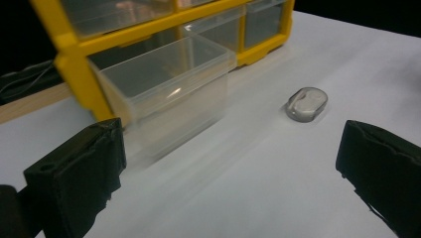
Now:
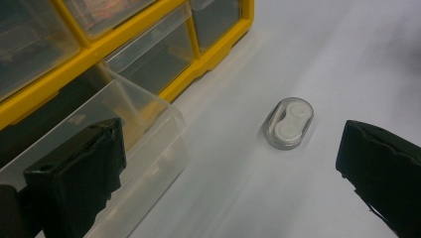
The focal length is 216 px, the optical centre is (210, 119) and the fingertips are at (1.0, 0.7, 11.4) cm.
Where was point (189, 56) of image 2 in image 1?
[235, 48]
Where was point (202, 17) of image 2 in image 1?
[251, 21]
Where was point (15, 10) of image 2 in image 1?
out of view
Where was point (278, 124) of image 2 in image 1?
[298, 101]
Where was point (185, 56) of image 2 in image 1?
[232, 47]
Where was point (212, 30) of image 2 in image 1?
[256, 34]
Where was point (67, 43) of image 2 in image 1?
[166, 5]
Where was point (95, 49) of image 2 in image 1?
[181, 15]
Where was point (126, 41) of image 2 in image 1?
[200, 17]
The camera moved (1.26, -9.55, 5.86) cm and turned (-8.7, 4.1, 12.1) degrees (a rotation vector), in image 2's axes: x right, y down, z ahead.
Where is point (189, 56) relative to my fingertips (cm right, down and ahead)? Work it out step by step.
In image 1: (235, 48)
Lens distortion: small
With the camera's turn undone = (235, 48) rotated by (8.7, -4.1, -12.1) degrees = (201, 8)
Parallax in y = 8 - 56 = -48 px
Pixels from centre = 8 - 119 = -111 px
Depth = (focal length * move down - pixels from centre * move ahead) / parallax = (216 * (-9.55) - (-111) * 5.86) / (-48) = (-2062.8 - (-650.46)) / (-48) = -1412.34 / (-48) = 29.4 cm
Right of the camera = (x - centre x) * depth / focal length = (189 - 210) * 29.4 / 216 = -2.9 cm
Down from the camera = (y - centre y) * depth / focal length = (56 - 119) * 29.4 / 216 = -8.6 cm
From the fingertips = (right, down, depth) - fingertips = (-2.9, -8.6, 29.4) - (1.0, 0.7, 11.4) = (-3.9, -9.3, 18.0) cm
Between the fingers? no
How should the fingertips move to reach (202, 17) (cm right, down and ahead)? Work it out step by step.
In image 1: (251, 21)
Lens distortion: small
With the camera's turn undone = (251, 21) rotated by (8.7, -4.1, -12.1) degrees = (211, -26)
Parallax in y = -26 - 17 = -43 px
Pixels from centre = -26 - 119 = -145 px
Depth = (focal length * move down - pixels from centre * move ahead) / parallax = (216 * (-9.55) - (-145) * 5.86) / (-43) = (-2062.8 - (-849.7)) / (-43) = -1213.1 / (-43) = 28.2 cm
Right of the camera = (x - centre x) * depth / focal length = (202 - 210) * 28.2 / 216 = -1.0 cm
Down from the camera = (y - centre y) * depth / focal length = (17 - 119) * 28.2 / 216 = -13.3 cm
From the fingertips = (right, down, depth) - fingertips = (-1.0, -13.3, 28.2) - (1.0, 0.7, 11.4) = (-2.0, -14.0, 16.8) cm
Between the fingers? no
